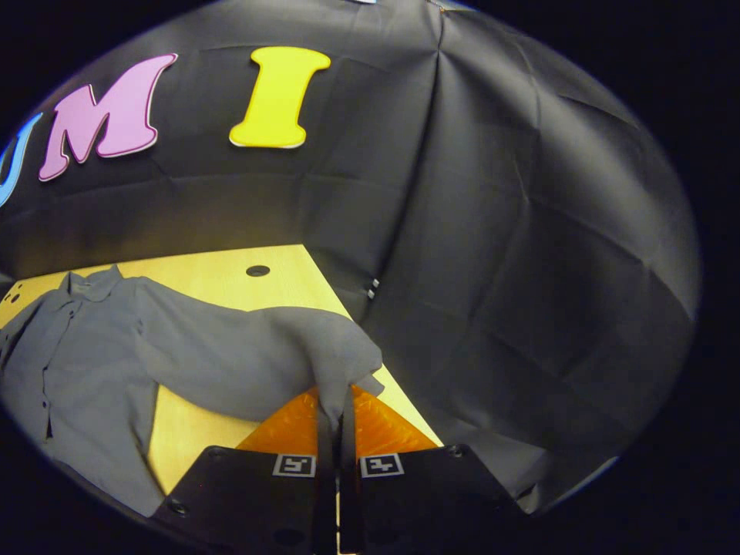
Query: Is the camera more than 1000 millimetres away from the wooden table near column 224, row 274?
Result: no
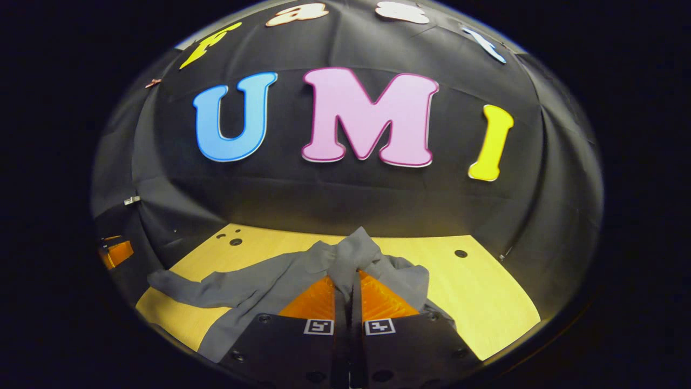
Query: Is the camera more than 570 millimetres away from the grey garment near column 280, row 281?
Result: no
